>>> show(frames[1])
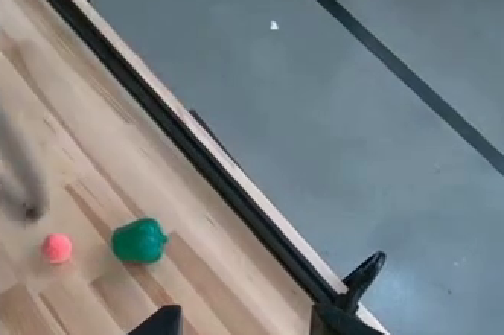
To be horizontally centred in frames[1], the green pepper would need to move right.
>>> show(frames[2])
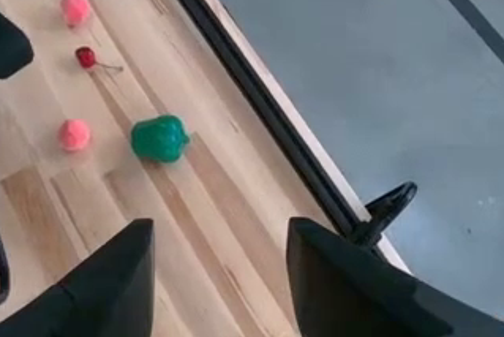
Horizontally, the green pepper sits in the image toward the left.
